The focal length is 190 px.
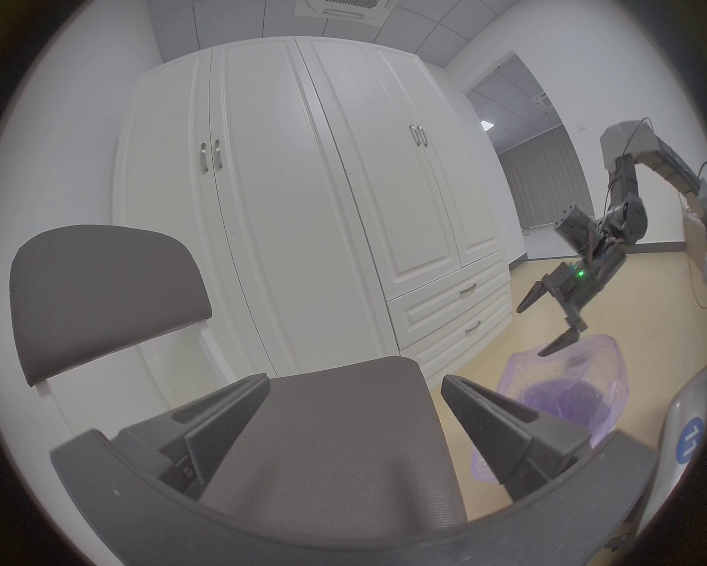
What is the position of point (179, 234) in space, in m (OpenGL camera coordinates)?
(-0.493, 0.139, -0.415)

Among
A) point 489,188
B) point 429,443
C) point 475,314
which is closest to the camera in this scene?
point 429,443

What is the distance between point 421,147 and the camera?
67.9cm

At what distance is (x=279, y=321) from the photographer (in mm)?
518

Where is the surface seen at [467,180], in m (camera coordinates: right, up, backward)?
(0.555, 0.504, -0.775)

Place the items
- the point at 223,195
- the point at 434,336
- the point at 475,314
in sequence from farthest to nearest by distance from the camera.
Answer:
the point at 475,314 → the point at 434,336 → the point at 223,195

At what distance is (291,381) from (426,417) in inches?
9.27

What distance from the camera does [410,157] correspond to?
66.0 centimetres

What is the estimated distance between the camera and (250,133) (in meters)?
0.466

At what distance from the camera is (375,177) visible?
0.609m

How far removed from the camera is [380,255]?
61.8 centimetres

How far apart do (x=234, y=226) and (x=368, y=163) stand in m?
0.485

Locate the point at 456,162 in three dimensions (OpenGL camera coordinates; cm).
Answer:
(49.4, 58.3, -75.2)

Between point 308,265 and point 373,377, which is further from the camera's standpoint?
point 308,265

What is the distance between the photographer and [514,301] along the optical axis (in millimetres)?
1137

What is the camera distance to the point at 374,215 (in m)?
0.609

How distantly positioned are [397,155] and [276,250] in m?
0.573

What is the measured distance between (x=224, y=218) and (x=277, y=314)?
31.2 cm

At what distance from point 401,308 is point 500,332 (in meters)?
0.704

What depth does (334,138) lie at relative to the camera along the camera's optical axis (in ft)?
1.829

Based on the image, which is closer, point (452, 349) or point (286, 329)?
point (286, 329)

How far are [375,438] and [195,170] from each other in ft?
2.447

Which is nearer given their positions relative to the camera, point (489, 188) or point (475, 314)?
point (475, 314)
